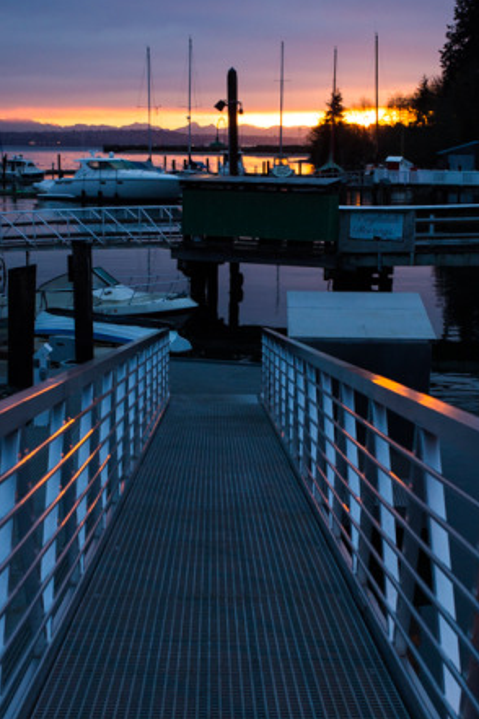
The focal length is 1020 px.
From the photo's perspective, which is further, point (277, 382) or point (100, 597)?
point (277, 382)

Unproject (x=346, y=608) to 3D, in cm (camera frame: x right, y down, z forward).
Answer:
(48, 113, 459)

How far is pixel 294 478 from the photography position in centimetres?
777

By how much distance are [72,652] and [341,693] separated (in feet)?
3.58

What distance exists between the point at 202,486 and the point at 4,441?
155 inches

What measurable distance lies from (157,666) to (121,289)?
2723 centimetres

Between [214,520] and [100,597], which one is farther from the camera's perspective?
[214,520]

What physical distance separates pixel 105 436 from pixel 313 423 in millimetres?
1714

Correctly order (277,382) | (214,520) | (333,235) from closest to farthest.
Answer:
(214,520), (277,382), (333,235)

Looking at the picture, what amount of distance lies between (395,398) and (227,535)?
2333mm

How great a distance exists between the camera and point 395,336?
402 inches

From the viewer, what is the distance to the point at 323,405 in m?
6.77

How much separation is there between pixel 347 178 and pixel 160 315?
33859mm

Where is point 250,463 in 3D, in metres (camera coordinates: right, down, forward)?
(0.09, 0.87, 8.43)

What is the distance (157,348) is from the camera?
1211 centimetres

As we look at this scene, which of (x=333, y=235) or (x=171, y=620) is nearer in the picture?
(x=171, y=620)

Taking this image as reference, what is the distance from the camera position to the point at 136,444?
8.86 m

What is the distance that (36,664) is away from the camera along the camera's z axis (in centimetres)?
379

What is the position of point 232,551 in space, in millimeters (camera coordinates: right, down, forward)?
(-40, 1050, 5536)

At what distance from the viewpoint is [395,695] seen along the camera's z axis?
3.66m

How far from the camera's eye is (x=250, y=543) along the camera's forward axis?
5.72 meters

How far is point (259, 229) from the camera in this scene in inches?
1199

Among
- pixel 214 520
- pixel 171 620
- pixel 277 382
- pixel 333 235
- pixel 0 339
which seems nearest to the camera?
pixel 171 620
